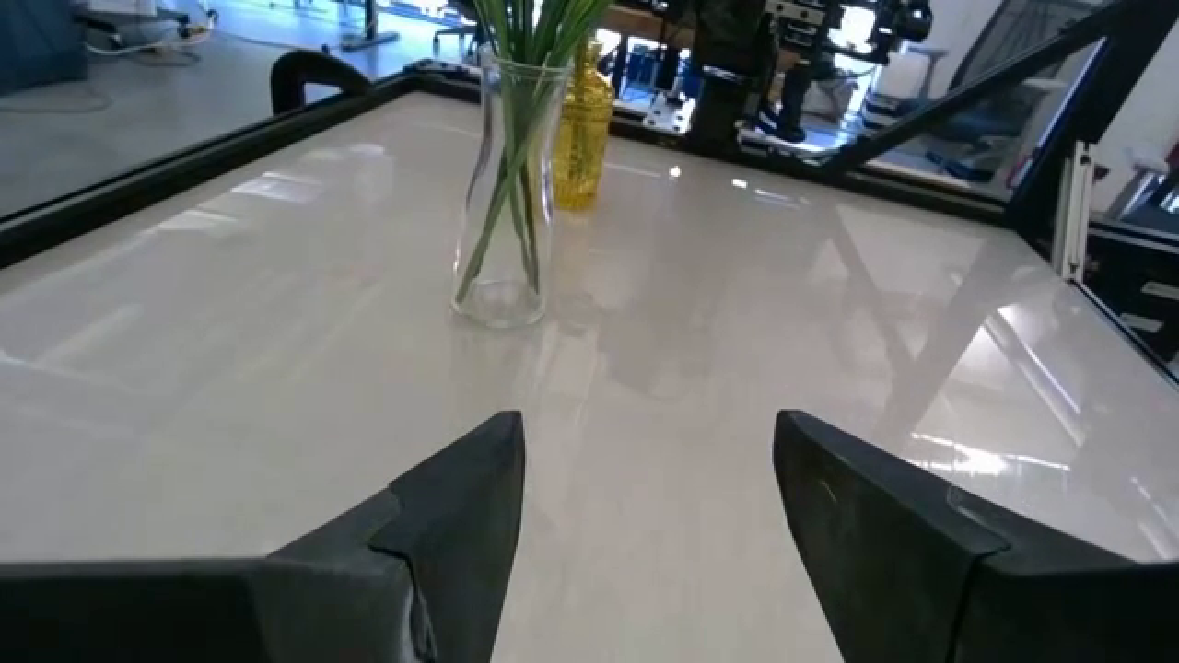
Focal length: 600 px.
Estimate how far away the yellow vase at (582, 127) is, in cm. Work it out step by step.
Physical span: about 12.6 cm
Edge pixels: (568, 208), (598, 43)
Span in the image = sqrt((598 - 568)^2 + (208 - 43)^2) = 168 px
Depth = focal length * physical span / span in the image = 600 * 12.6 / 168 = 45.0 cm
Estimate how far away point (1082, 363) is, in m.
0.432
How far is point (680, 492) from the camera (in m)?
0.267
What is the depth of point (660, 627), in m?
0.214
